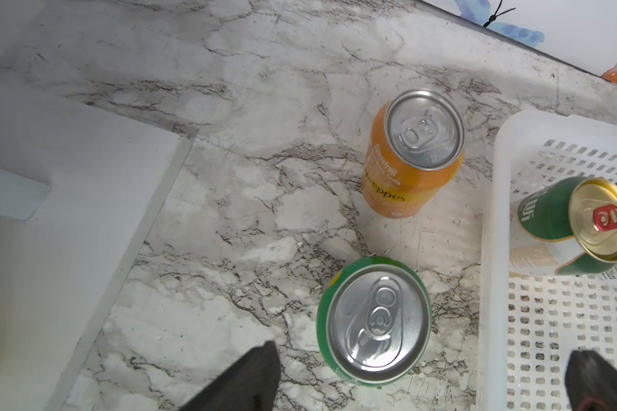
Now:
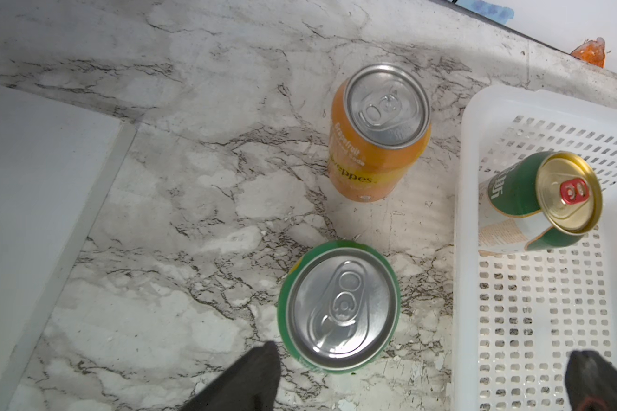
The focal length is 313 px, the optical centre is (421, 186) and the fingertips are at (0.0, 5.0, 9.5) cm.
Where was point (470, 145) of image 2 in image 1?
[503, 168]
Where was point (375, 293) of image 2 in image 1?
[409, 309]
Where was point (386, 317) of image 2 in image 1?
[418, 334]
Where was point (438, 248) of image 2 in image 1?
[465, 267]
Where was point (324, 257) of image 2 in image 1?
[363, 272]
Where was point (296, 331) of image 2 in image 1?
[334, 342]
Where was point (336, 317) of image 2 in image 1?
[372, 331]
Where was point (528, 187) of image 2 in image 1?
[561, 211]
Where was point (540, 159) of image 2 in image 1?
[573, 185]
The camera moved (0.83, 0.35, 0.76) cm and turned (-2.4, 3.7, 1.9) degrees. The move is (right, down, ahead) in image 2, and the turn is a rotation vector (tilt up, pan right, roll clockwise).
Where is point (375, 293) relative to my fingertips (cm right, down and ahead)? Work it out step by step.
Same point in image 1: (409, 309)
Lens distortion: small
Without the rotation = (409, 309) rotated by (2.4, -3.7, -1.9) degrees = (393, 295)
Parallax in x = 393 - 375 = 18 px
Pixels from centre = 393 - 421 = -28 px
Depth = (focal length * move right - pixels from centre * move ahead) / parallax = (313 * 0.83 - (-28) * 0.76) / 18 = (259.79 - (-21.28)) / 18 = 281.07 / 18 = 15.6 cm
Right of the camera: about -2.3 cm
Down from the camera: about 5.0 cm
Offset = (right, down, depth) - fingertips = (-2.3, 5.0, 15.6) - (0.0, 5.0, 9.5) = (-2.3, 0.0, 6.1) cm
Between the fingers? no
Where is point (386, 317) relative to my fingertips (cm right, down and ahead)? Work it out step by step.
Same point in image 1: (418, 334)
Lens distortion: small
Without the rotation = (418, 334) rotated by (2.4, -3.7, -1.9) degrees = (403, 319)
Parallax in x = 403 - 386 = 17 px
Pixels from centre = 403 - 421 = -18 px
Depth = (focal length * move right - pixels from centre * move ahead) / parallax = (313 * 0.83 - (-18) * 0.76) / 17 = (259.79 - (-13.68)) / 17 = 273.47 / 17 = 16.1 cm
Right of the camera: about -1.8 cm
Down from the camera: about 6.3 cm
Offset = (right, down, depth) - fingertips = (-1.8, 6.3, 16.1) - (0.0, 5.0, 9.5) = (-1.8, 1.3, 6.6) cm
Between the fingers? no
